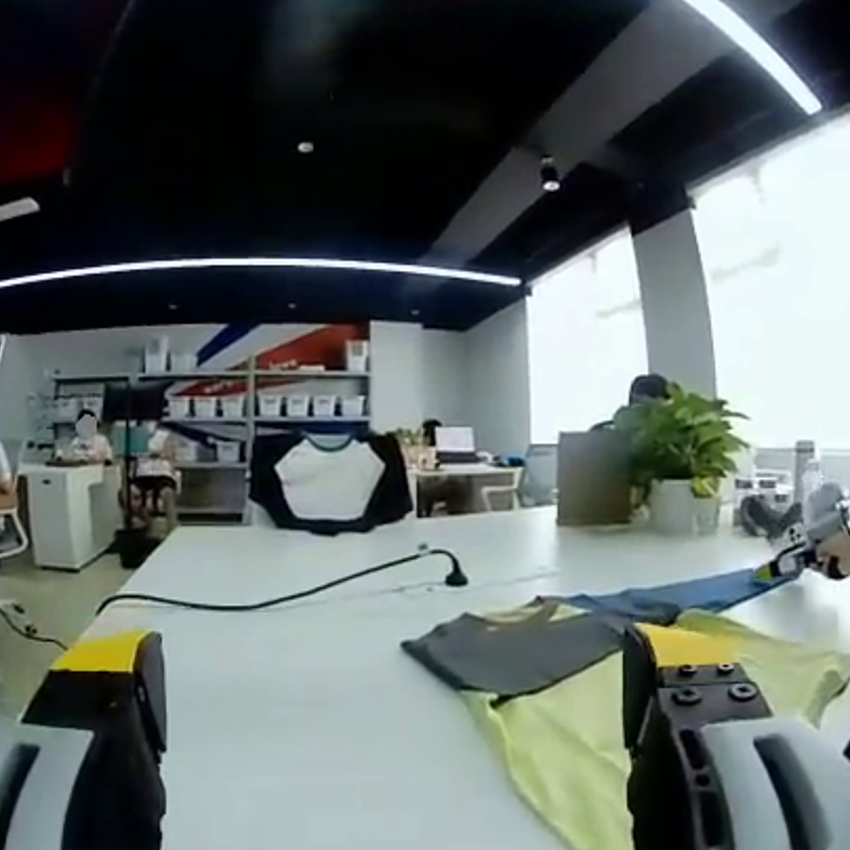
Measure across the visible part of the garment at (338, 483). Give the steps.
Physical size ≈ 46.1 cm
Endpoints: (251, 483), (407, 483)
Size in pixels = 407 − 251 = 156 px
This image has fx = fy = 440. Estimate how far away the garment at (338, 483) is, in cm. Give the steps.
Distance from the camera = focal length × physical size ÷ size in pixels = 440 × 46.1 ÷ 156 = 130.0 cm
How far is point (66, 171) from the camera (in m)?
2.09
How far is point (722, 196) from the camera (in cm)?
199.9
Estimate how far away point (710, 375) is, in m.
2.32
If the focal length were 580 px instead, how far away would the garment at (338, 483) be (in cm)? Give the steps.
Distance from the camera = focal length × physical size ÷ size in pixels = 580 × 46.1 ÷ 156 = 171.4 cm
